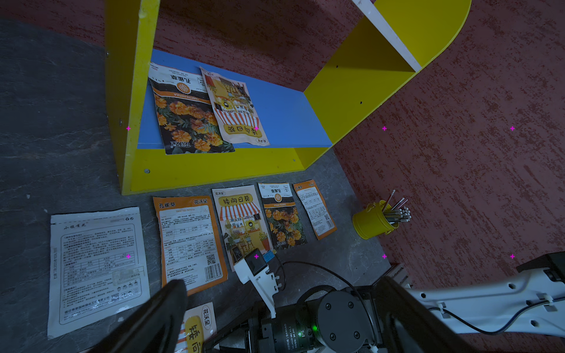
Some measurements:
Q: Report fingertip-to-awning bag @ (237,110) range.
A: 367 mm.
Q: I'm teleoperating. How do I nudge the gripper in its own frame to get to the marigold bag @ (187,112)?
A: 155 mm to the left, then 26 mm up, then 277 mm forward.
